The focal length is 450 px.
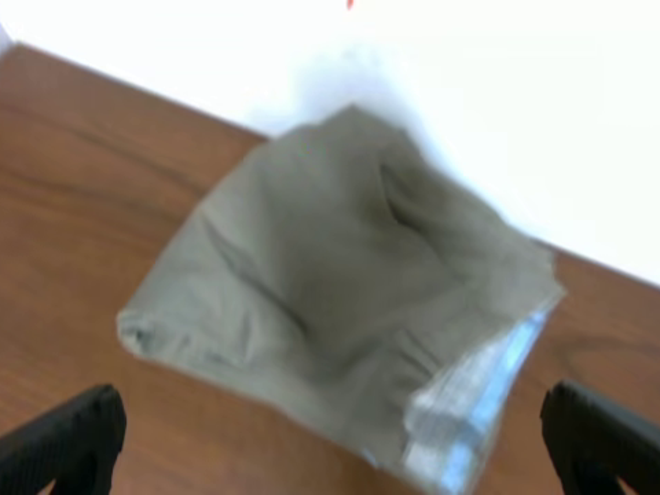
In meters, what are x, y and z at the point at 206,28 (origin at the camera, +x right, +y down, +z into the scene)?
(-0.099, -0.177, 0.360)

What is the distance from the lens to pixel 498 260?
363 mm

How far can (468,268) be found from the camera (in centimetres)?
36.3

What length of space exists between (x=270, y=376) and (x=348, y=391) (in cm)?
5.6

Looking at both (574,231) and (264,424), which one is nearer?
(264,424)

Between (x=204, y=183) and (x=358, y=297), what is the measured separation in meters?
0.186

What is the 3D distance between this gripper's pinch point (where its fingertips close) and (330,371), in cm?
22.9

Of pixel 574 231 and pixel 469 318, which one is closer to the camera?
pixel 469 318

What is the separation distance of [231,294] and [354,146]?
14.9 cm

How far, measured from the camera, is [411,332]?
0.342 m

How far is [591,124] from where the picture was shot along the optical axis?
0.302m

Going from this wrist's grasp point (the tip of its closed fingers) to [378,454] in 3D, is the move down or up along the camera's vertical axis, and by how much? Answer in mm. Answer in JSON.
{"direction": "down", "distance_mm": 103}

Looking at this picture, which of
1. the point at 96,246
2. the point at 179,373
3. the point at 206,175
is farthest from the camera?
the point at 206,175

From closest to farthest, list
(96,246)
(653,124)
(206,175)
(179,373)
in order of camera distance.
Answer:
(653,124)
(179,373)
(96,246)
(206,175)

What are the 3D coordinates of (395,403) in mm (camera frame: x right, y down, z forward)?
(46, 110, 314)

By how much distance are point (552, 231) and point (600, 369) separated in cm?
12.6

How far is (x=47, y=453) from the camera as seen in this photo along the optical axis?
0.235 feet

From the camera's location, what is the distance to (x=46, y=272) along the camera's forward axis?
1.192 feet

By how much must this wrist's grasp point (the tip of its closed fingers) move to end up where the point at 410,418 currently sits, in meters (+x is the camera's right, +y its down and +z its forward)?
(0.056, 0.086, 0.215)

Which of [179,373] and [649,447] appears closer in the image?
[649,447]

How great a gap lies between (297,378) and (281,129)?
0.240 meters

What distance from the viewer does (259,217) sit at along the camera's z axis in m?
0.346

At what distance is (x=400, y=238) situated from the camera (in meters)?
0.361

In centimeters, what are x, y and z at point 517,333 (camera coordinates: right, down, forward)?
(14.6, 6.7, 34.4)

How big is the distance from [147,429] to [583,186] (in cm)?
37.7

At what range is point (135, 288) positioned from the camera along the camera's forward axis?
36.5cm

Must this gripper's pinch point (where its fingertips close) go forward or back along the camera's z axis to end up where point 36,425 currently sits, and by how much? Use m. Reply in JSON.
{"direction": "back", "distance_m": 0.023}
